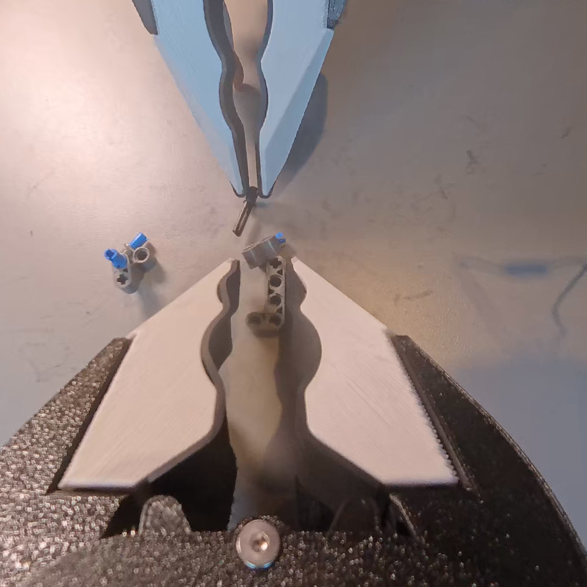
Measured from the camera, the closer of point 473,272 and point 77,107 is point 473,272.
Checking point 282,570 against the small blue pin located at 280,238, the one with less depth is point 282,570.
Of point 432,178 and point 454,506, the more distant from the viewpoint is point 432,178.
Between point 116,100 and point 129,326, the one closer to the camera is point 129,326.
The direct distance between point 432,178 and the small blue pin located at 280,238 works out to 3 inches.
